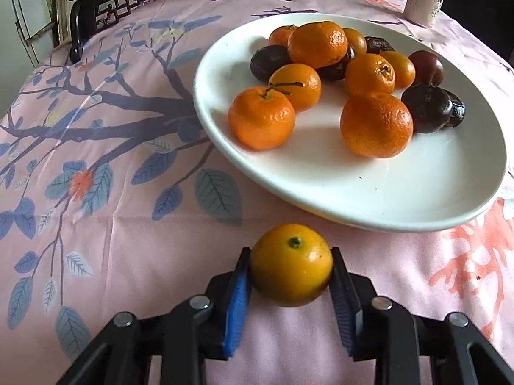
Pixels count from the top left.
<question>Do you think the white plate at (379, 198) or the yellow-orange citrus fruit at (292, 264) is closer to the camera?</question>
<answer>the yellow-orange citrus fruit</answer>
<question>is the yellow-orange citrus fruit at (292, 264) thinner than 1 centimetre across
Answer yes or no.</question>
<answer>no</answer>
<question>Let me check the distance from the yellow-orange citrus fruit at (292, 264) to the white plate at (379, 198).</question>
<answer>8 centimetres</answer>
